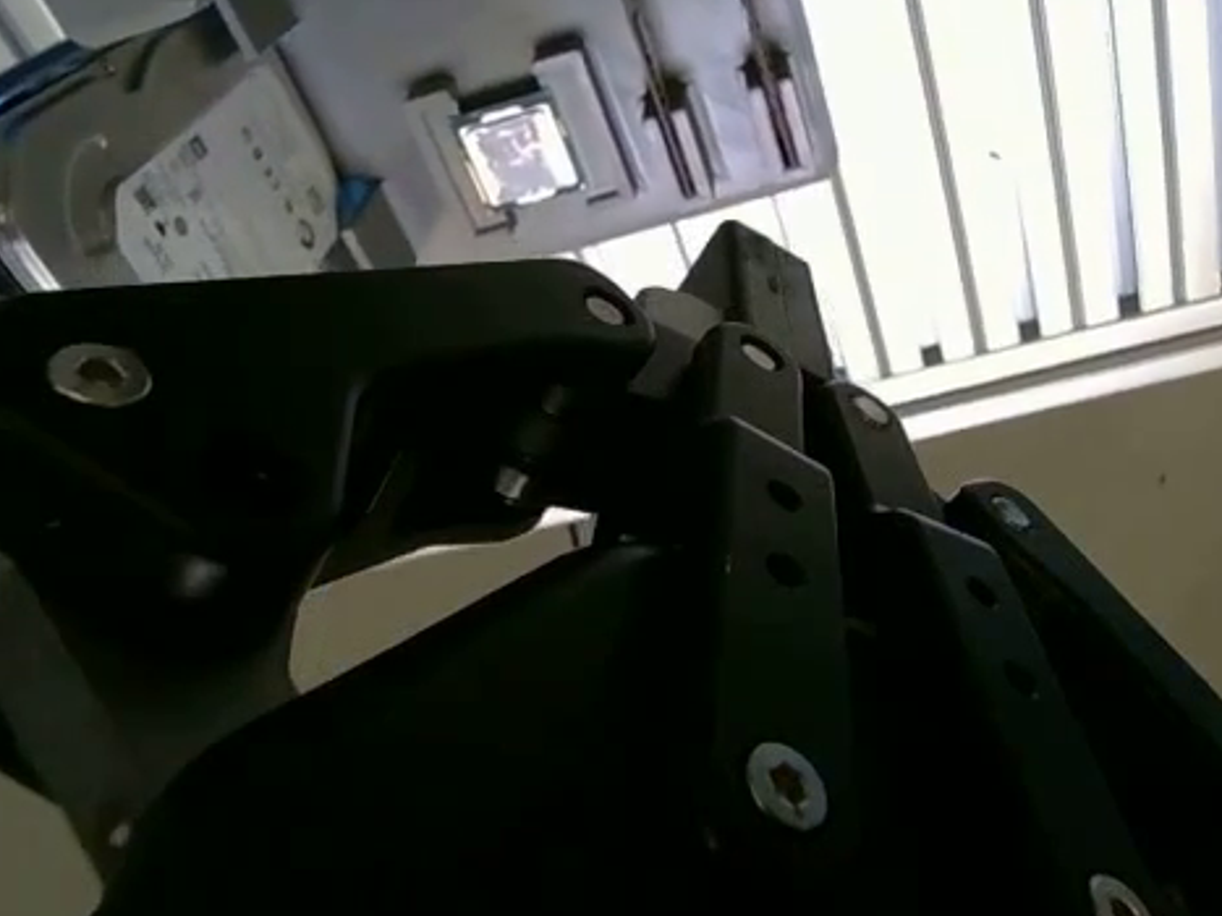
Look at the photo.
[INFO] width (the silver processor chip near (519, 160)): 0.035 meters
[INFO] depth at the silver processor chip near (519, 160): 0.356 meters
